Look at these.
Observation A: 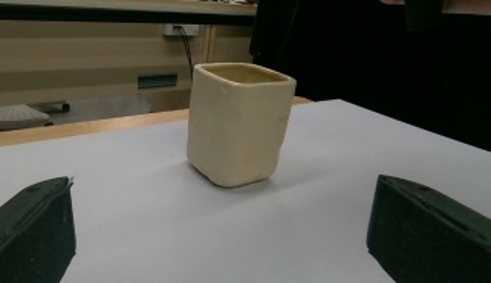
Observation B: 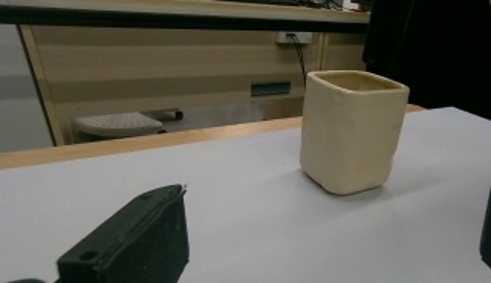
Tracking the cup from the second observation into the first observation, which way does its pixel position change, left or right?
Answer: left
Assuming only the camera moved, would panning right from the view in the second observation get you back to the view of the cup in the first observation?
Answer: yes
